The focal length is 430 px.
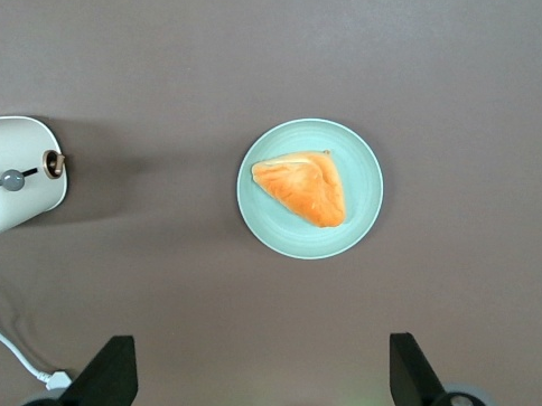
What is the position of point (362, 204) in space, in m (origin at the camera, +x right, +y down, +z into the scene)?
(0.128, 0.001, 0.599)

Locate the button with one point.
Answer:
[12, 178]

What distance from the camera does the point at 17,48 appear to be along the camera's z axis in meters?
0.58

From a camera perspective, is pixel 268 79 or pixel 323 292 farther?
pixel 323 292

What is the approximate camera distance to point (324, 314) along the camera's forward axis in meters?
0.67

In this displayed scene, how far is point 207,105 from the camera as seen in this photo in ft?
1.93

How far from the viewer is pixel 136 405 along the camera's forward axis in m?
0.74

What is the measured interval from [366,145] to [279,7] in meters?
0.21

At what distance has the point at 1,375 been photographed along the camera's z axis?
736mm

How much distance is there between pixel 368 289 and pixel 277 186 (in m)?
0.22

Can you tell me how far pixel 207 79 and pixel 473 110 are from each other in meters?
0.36

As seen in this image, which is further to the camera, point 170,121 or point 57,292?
point 57,292

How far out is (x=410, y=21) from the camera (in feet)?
1.76

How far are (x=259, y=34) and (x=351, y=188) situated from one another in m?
0.24

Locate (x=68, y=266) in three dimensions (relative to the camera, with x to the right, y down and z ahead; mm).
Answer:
(-305, 96, 672)

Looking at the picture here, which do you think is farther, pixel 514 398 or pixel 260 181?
pixel 514 398

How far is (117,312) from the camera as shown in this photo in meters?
0.69

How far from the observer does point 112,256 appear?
2.172 feet
